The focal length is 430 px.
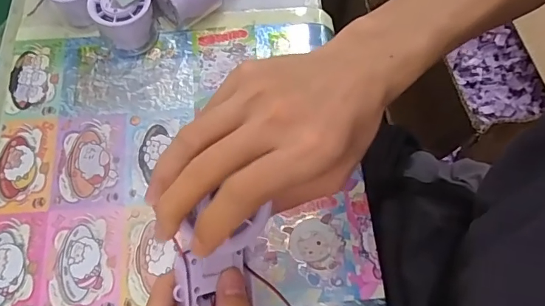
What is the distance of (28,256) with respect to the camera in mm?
361

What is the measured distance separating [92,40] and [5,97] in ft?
0.335

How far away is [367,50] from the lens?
25.5 cm

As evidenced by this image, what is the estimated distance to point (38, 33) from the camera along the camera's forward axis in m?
0.435

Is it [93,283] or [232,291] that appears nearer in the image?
[232,291]

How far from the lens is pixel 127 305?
13.99 inches

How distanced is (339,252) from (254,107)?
0.207m

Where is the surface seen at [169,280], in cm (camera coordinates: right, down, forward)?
(-6.3, 7.8, 26.6)

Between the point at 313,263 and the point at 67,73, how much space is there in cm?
30.1

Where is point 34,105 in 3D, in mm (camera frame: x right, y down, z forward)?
(-235, -46, 405)

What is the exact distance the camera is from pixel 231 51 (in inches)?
17.19

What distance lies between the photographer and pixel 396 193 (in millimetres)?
509

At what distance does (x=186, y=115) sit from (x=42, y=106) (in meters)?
0.143

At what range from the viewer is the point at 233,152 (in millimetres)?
212

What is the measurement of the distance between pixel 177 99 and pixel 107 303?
0.630ft

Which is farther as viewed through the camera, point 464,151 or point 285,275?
point 464,151

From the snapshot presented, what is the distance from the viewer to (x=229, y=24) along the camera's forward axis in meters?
0.446

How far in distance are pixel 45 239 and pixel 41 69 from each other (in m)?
0.173

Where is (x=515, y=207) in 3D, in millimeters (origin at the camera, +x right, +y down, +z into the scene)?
(191, 42, 363)

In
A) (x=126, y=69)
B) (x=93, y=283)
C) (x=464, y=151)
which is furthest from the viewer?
(x=464, y=151)

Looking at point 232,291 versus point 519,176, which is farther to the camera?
point 519,176

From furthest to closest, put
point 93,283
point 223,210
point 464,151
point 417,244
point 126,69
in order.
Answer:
point 464,151
point 417,244
point 126,69
point 93,283
point 223,210

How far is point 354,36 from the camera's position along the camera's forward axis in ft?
0.856
